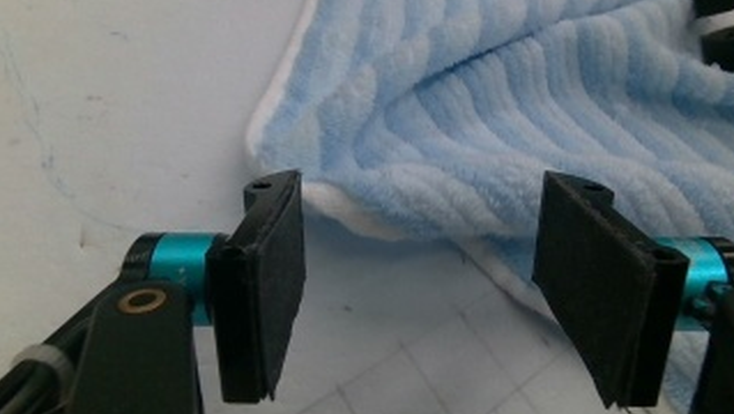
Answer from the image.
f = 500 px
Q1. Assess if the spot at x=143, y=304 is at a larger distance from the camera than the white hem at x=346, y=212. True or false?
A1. false

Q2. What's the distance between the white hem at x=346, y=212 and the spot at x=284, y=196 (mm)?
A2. 37 millimetres

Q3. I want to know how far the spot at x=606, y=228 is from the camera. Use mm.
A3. 79 millimetres

